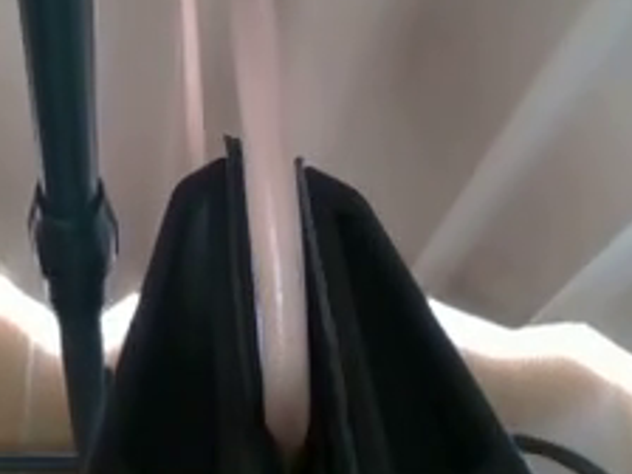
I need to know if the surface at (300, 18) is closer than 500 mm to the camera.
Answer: No
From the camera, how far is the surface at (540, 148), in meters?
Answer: 0.841 m
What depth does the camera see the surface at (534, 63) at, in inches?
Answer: 29.3 in
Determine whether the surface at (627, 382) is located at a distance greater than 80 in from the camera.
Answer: No
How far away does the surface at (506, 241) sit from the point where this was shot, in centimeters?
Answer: 98.9 cm
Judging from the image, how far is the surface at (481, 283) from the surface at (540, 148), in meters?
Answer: 0.266 m
